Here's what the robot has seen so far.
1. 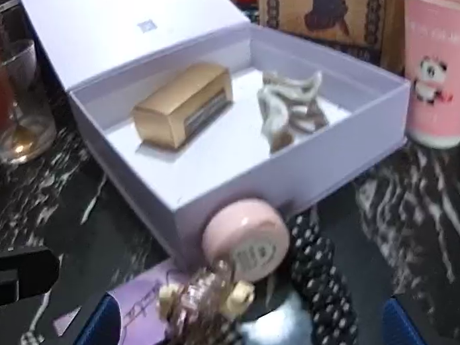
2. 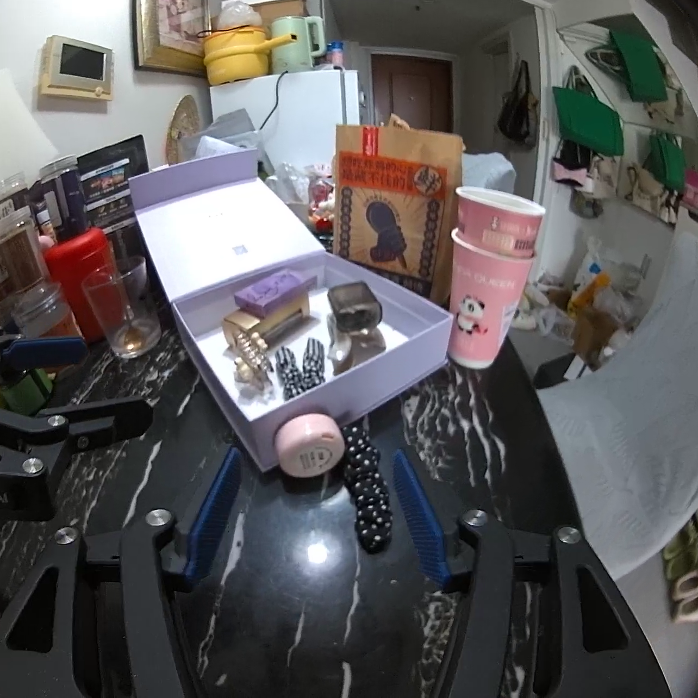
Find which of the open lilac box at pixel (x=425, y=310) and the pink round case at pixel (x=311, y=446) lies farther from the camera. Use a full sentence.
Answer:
Between the open lilac box at pixel (x=425, y=310) and the pink round case at pixel (x=311, y=446), the object deeper in the scene is the open lilac box.
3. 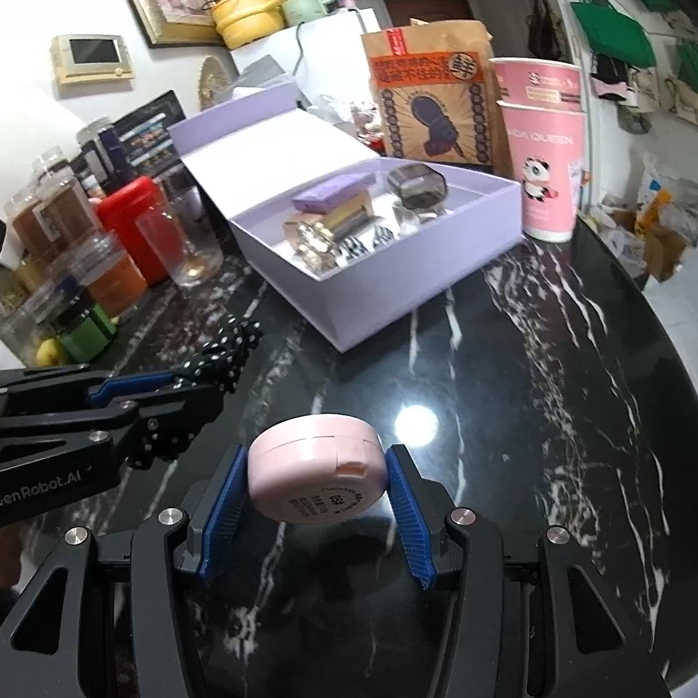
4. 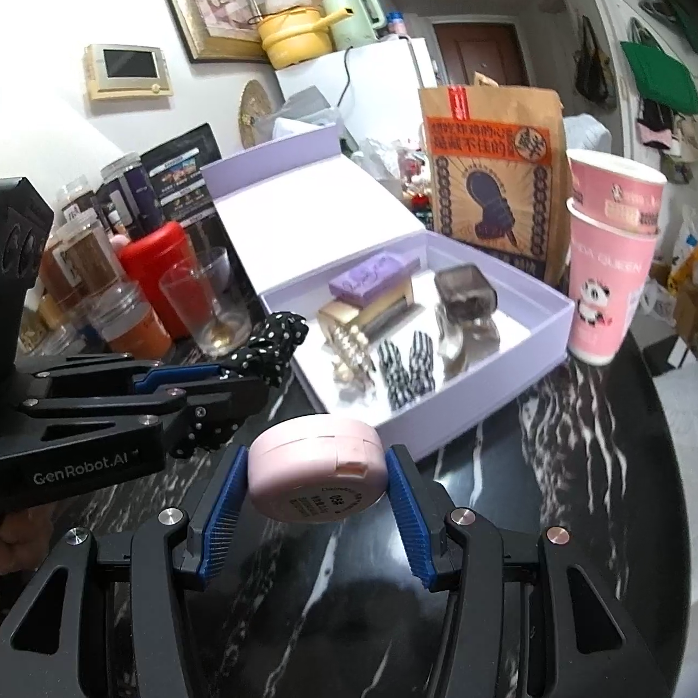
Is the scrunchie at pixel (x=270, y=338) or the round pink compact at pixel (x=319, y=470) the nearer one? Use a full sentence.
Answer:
Of the two, the scrunchie at pixel (x=270, y=338) and the round pink compact at pixel (x=319, y=470), the one nearest the camera is the round pink compact.
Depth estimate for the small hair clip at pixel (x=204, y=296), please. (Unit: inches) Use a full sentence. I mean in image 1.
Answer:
The distance from the camera to the small hair clip at pixel (x=204, y=296) is 7.4 inches.
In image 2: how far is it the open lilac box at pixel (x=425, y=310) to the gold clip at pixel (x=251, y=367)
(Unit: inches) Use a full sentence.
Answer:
As the crow flies, the open lilac box at pixel (x=425, y=310) to the gold clip at pixel (x=251, y=367) is 7.4 inches.
